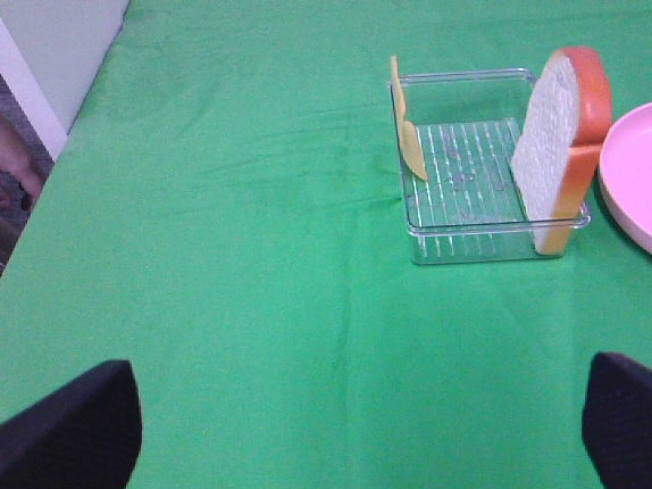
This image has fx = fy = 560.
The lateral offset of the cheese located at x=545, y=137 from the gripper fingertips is 14 centimeters right.
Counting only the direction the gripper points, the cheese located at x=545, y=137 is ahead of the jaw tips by 31 centimeters.
